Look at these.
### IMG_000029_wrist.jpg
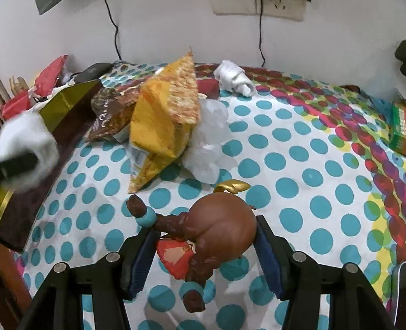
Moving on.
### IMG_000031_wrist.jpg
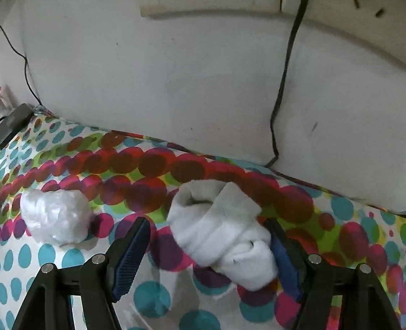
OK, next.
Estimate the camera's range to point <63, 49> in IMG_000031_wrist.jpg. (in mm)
136

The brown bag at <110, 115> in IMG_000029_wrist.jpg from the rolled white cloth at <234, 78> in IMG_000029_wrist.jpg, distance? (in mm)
181

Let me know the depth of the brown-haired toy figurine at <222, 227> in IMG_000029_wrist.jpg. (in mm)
92

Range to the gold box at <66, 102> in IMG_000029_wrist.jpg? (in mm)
356

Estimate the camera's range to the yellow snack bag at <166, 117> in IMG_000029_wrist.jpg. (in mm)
136

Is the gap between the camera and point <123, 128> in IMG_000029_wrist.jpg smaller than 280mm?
Yes.

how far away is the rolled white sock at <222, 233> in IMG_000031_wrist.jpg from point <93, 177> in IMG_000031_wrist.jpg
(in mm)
134

